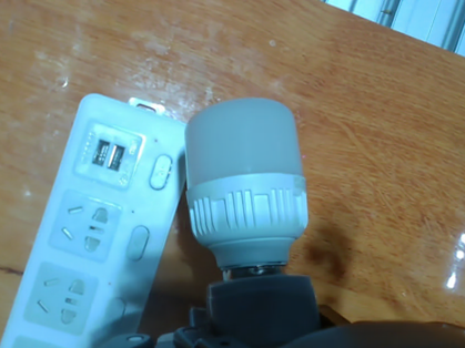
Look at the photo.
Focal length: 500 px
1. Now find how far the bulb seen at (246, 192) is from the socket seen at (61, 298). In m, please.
Around 0.151 m.
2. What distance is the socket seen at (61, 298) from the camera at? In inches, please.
Around 10.9 in.
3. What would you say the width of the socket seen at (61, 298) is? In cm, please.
Around 3.3 cm.
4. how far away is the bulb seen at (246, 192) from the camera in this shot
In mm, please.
Around 166 mm.
